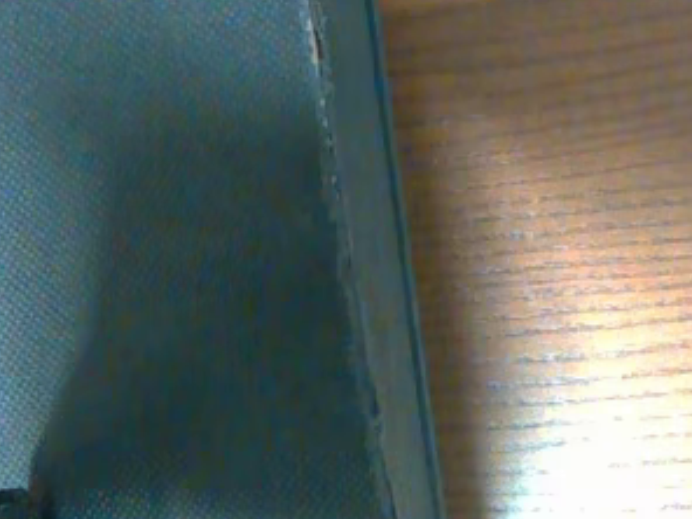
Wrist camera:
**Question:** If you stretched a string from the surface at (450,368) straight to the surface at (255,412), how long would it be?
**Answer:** The distance is about 8.8 centimeters.

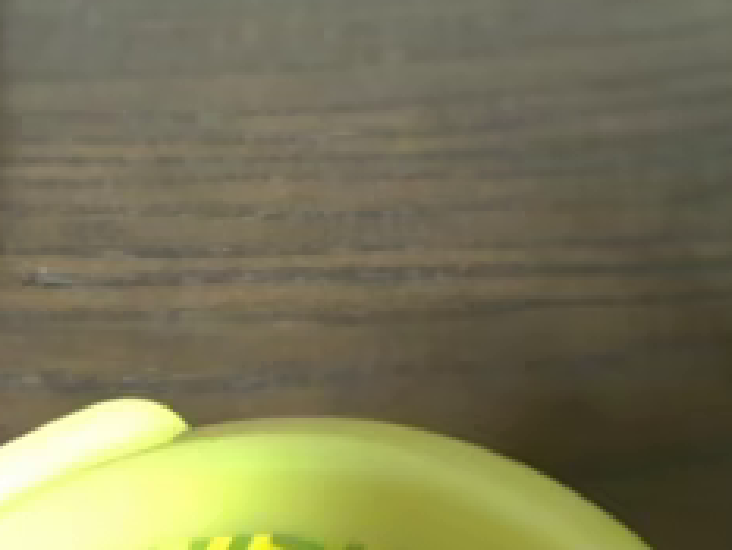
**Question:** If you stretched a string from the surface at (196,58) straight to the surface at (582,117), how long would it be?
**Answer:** The distance is about 7.5 centimeters.

